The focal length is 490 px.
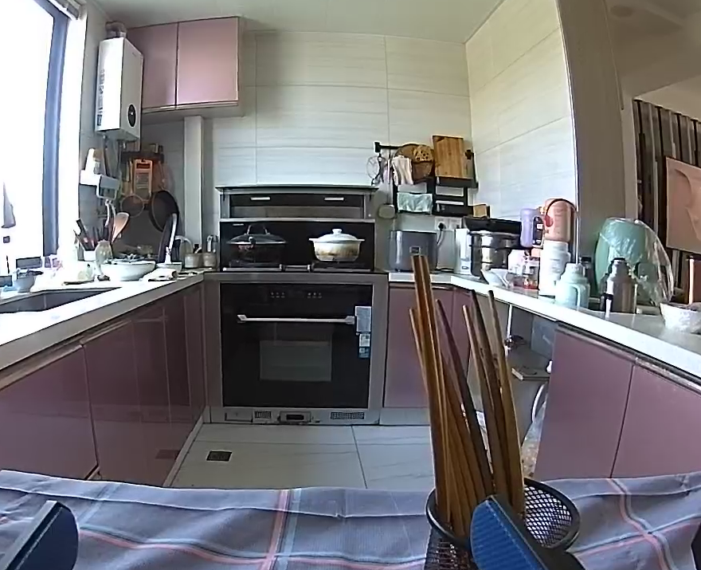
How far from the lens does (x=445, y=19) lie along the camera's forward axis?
8.640ft

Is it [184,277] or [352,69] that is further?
[352,69]

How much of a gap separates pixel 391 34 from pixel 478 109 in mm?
730

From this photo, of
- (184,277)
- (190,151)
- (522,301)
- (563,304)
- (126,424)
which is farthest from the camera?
(190,151)

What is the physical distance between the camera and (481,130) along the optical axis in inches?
113.87

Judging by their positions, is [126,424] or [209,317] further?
[209,317]

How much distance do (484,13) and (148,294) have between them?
2.401 meters

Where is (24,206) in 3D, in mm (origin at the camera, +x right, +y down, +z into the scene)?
(-1461, -418, 1874)

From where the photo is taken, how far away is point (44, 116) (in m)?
1.987

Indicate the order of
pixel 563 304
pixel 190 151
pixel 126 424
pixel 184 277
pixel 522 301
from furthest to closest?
1. pixel 190 151
2. pixel 184 277
3. pixel 522 301
4. pixel 563 304
5. pixel 126 424

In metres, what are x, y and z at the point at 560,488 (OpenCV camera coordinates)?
(0.214, 0.188, 0.422)

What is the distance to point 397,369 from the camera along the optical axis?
2.540 metres

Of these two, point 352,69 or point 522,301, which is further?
point 352,69

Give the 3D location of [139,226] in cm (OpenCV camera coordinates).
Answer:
(-119.0, -36.8, 262.7)

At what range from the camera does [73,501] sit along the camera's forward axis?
352 millimetres

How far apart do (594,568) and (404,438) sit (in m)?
2.176

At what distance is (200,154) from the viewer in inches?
111.22

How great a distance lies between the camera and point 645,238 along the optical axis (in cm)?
159.2

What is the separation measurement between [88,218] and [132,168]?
565 mm

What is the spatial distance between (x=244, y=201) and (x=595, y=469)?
7.789ft

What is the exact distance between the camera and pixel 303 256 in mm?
2713

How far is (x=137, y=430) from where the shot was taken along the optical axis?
1.347 meters

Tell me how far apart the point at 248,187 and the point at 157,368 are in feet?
4.979
